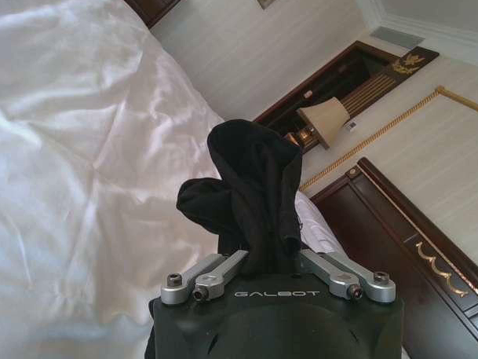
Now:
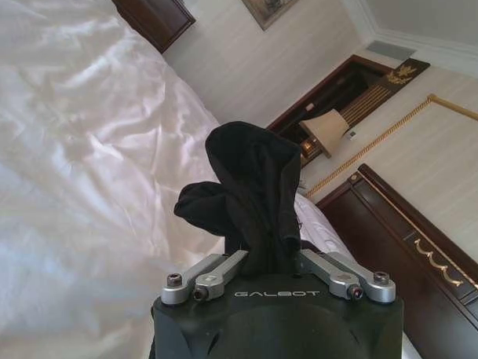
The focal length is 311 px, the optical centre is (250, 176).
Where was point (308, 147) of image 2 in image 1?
[304, 136]
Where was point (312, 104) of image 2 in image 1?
[311, 92]
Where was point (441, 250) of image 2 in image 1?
[445, 256]
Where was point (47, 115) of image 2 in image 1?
out of view
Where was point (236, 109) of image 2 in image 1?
[230, 93]
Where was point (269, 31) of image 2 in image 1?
[269, 11]
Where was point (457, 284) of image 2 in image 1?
[462, 294]
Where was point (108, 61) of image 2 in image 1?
[57, 13]
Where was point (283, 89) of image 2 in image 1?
[281, 74]
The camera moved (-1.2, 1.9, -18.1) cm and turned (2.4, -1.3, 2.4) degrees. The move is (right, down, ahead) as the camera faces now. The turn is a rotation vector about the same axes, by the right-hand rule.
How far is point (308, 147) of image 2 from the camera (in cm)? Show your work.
In image 1: (304, 136)
Lens distortion: small
Corrected for the turn = (304, 136) rotated by (-2.4, 1.3, -2.4) degrees = (310, 147)
Disparity in x = 310 − 308 = 2 px, too small to triangulate
Depth by eye ≈ 287.6 cm
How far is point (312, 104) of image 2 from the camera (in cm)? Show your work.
In image 1: (311, 92)
Lens distortion: small
Corrected for the turn = (311, 92) rotated by (-2.4, 1.3, -2.4) degrees = (314, 103)
Disparity in x = 314 − 312 = 2 px, too small to triangulate
Depth by eye ≈ 386.7 cm
